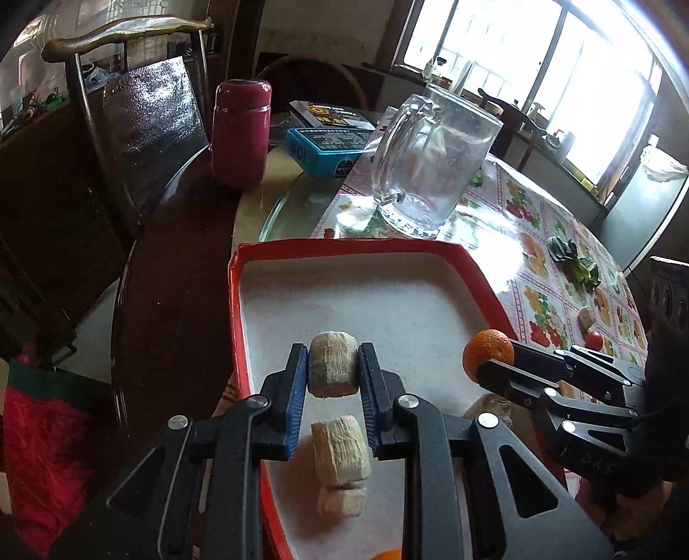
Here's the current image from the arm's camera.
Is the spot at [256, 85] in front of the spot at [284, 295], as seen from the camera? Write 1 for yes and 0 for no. 0
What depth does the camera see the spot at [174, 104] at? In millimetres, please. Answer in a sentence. The depth of the spot at [174, 104] is 363 mm.
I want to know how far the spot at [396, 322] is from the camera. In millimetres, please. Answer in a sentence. The spot at [396, 322] has a depth from the camera of 194 mm.
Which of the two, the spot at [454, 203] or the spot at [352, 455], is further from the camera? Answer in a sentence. Between the spot at [454, 203] and the spot at [352, 455], the more distant from the lens is the spot at [454, 203].
